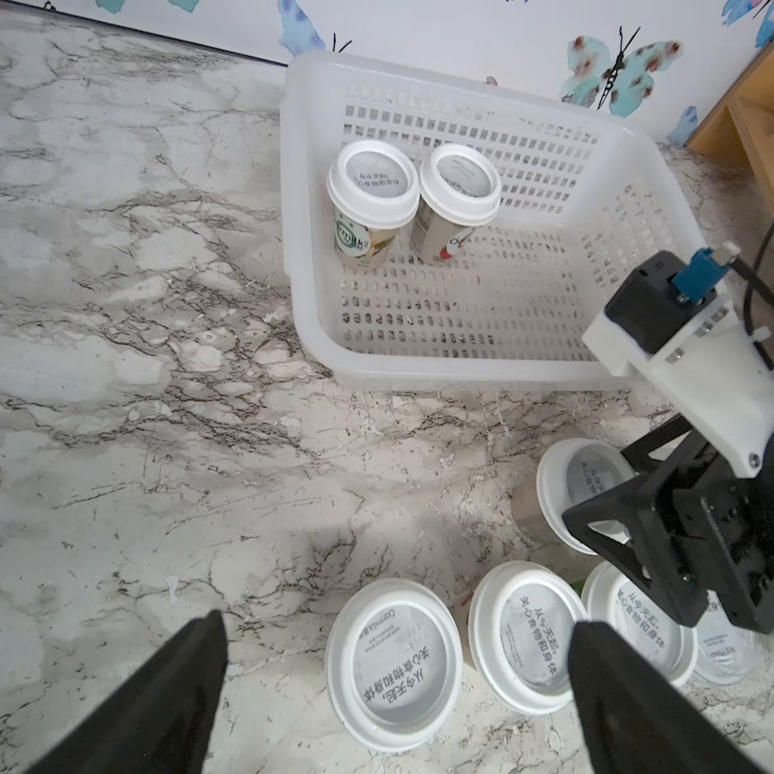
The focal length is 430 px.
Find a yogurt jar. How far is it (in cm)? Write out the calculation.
Pixel: (371, 181)
Edge pixels: (335, 209), (419, 196)
Apparent size = √((419 - 335)² + (209 - 196)²) = 85 px
Real size ≈ 6.3 cm
Depth = focal length × real size / apparent size = 430 × 6.3 / 85 = 31.9 cm
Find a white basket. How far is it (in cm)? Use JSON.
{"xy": [482, 324], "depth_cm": 40.7}
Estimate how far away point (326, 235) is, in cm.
38.2
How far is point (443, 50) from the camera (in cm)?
51.5
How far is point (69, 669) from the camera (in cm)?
23.8
